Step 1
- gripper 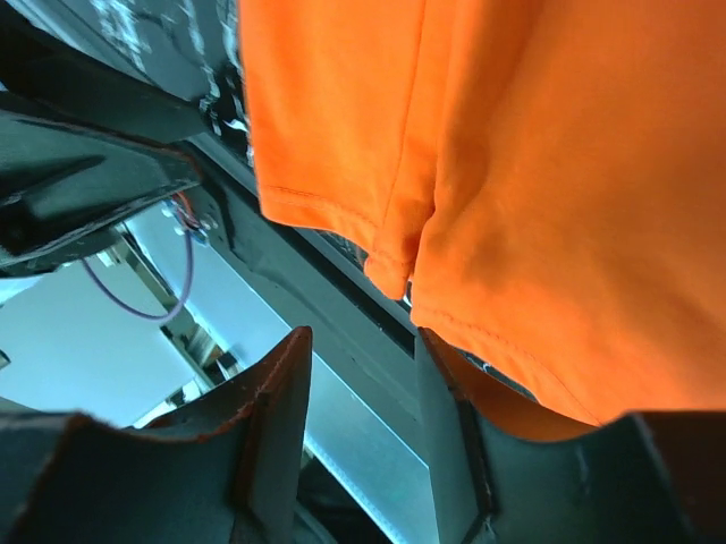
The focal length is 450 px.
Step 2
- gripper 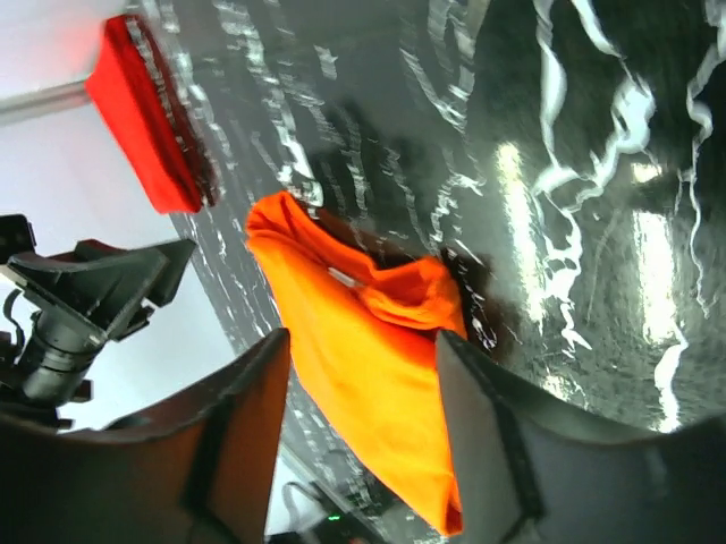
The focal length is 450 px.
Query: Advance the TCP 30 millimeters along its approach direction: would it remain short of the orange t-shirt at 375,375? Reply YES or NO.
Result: YES.
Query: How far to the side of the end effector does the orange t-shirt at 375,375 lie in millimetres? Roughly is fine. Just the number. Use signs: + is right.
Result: 7
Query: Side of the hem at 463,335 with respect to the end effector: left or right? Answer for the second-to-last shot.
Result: right
